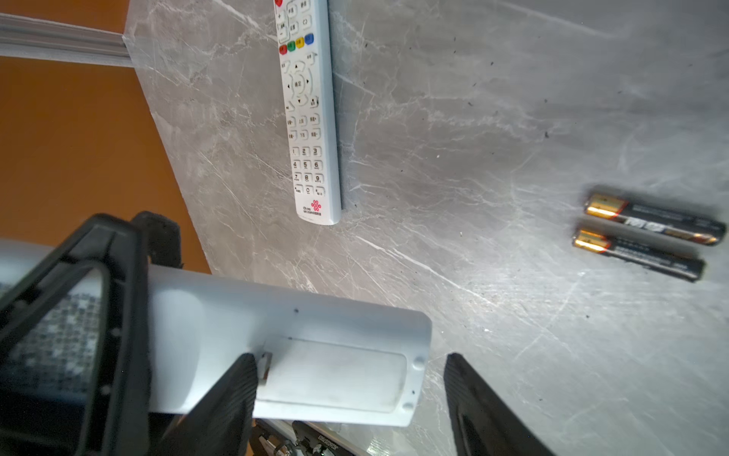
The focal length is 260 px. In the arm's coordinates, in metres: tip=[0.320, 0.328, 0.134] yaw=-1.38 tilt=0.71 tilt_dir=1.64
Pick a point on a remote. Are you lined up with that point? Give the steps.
Remote: at (316, 355)
Where the gripper would land if lowered straight down: (377, 340)
Gap right in the image ≈ -0.015 m
Gap up in the image ≈ -0.001 m
Image right, in the arm's axes = (cos(yaw), sin(yaw)) = (cos(-1.38), sin(-1.38)) = (0.190, -0.982)
Image up, in the arm's axes = (-sin(yaw), cos(yaw)) = (0.982, 0.190)
Move = gap right · image right + gap up · image up = -0.015 · (0.190, -0.982) + (-0.001) · (0.982, 0.190) = (-0.004, 0.015) m
Target = tip + move = (0.320, 0.328) + (-0.004, 0.015) = (0.316, 0.343) m
Distance to move = √((-0.004)² + 0.015²) = 0.016 m
Lined up (within 0.02 m)? 0.016 < 0.02, so yes
